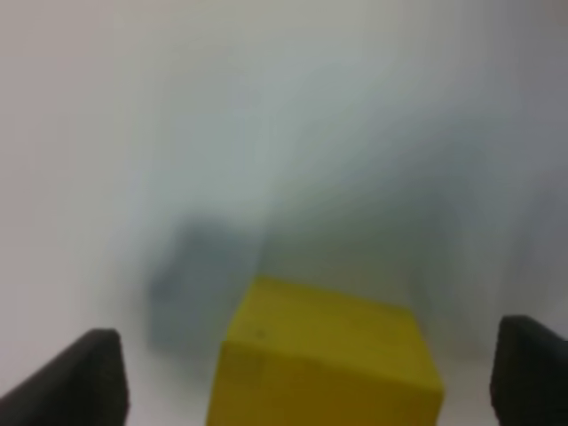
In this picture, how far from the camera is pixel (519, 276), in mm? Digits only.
128

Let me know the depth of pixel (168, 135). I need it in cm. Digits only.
12.7

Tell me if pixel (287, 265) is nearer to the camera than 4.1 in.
No.

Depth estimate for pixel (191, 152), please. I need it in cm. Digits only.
12.8

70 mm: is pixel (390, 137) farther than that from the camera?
Yes.

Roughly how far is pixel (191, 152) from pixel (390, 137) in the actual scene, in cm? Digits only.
4.7

